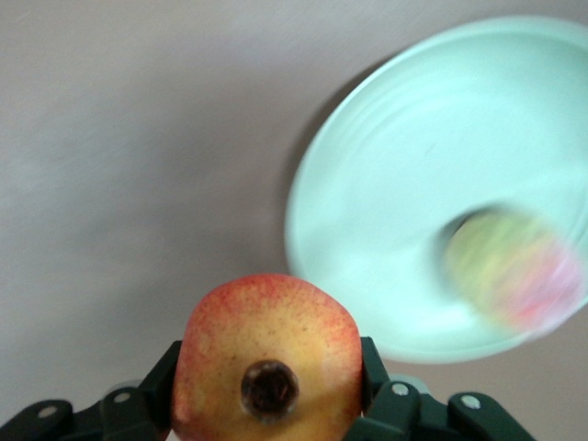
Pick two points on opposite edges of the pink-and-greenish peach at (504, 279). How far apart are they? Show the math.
True size ~ 6.3 cm
Edge pixels: (475, 309), (553, 232)
Size in pixels = sqrt((553 - 475)**2 + (309 - 232)**2) = 110 px
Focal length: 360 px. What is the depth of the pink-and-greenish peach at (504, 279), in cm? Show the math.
Distance from the camera = focal length * true size / size in pixels = 360 * 6.3 / 110 = 20.6 cm
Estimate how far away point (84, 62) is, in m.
0.20
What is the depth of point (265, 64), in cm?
20.0
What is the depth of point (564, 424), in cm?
33.3
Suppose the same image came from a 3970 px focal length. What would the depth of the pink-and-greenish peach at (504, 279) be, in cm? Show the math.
Distance from the camera = focal length * true size / size in pixels = 3970 * 6.3 / 110 = 227.4 cm
